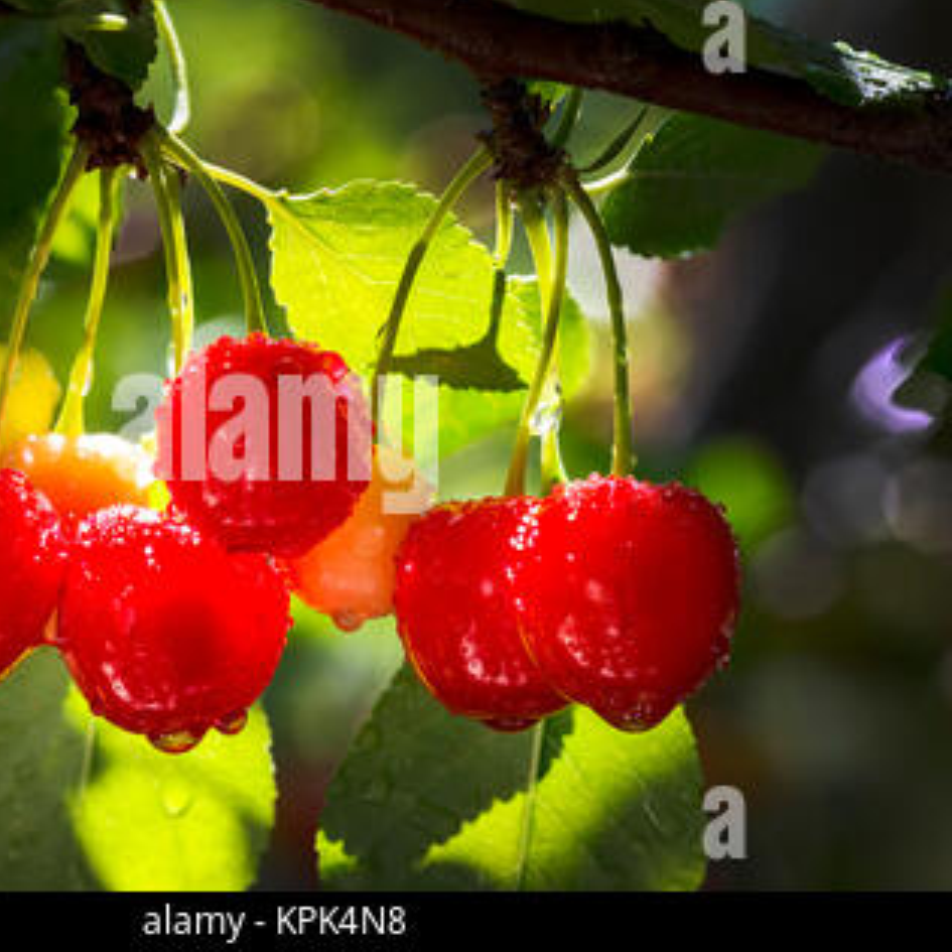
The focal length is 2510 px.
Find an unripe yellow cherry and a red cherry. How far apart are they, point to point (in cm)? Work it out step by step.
Unripe yellow cherry: pixel (364, 548), depth ≈ 22.7 cm
Red cherry: pixel (627, 596), depth ≈ 21.2 cm
Gap across the image ≈ 2.2 cm
Depth gap = 22.7 - 21.2 = 1.5 cm
Total distance = sqrt(gap across the image^2 + depth gap^2) = sqrt(2.2^2 + 1.5^2) = 2.7 cm
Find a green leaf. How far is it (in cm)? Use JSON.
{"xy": [34, 799], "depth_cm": 27.0}
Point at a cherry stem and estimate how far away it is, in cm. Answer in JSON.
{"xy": [31, 294], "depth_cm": 21.7}
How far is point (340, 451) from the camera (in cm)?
21.1
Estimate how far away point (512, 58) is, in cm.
21.9
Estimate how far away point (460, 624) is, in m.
0.219
